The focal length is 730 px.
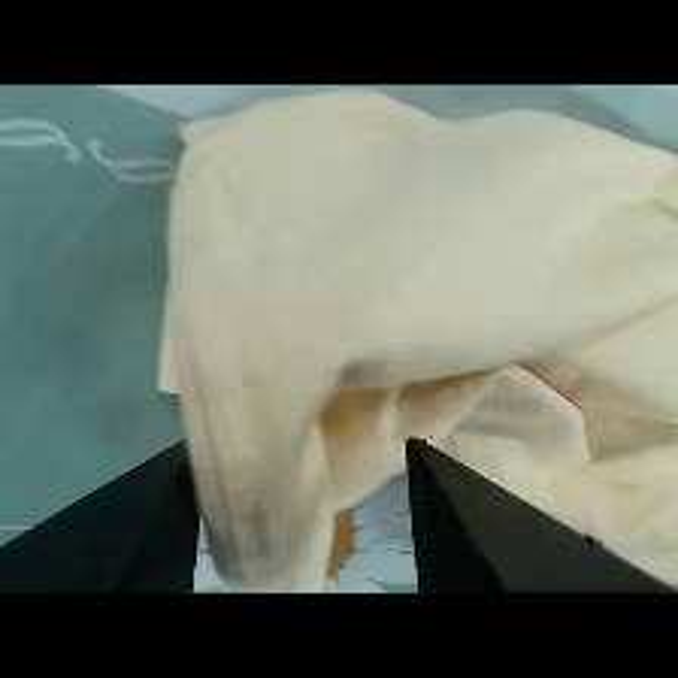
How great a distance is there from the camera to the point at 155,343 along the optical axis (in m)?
0.233

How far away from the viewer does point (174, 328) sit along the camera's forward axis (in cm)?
23.0

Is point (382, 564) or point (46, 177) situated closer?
point (46, 177)

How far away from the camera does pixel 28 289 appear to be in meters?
0.213

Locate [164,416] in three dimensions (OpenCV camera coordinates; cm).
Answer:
(-5.0, 2.1, 23.9)

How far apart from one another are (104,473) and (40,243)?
0.074 metres

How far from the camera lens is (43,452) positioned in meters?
0.222

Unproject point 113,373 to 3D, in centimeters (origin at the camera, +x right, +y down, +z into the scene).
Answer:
(-6.4, 0.7, 22.8)

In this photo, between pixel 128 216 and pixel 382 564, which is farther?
pixel 382 564

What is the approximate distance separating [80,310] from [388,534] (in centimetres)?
14.9

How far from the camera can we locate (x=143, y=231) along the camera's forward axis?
226 mm

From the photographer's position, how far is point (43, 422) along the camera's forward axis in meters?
0.221

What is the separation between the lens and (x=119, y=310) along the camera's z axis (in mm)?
226

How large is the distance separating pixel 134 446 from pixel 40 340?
45 millimetres

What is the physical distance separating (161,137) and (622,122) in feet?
0.677

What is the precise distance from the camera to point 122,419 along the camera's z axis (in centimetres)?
23.2

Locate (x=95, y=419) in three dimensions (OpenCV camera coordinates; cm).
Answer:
(-6.9, 2.1, 22.8)

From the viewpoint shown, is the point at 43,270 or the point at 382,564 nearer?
the point at 43,270

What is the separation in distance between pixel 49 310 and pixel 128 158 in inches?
2.03

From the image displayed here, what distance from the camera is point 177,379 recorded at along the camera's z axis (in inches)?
9.14

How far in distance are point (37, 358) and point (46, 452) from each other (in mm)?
29
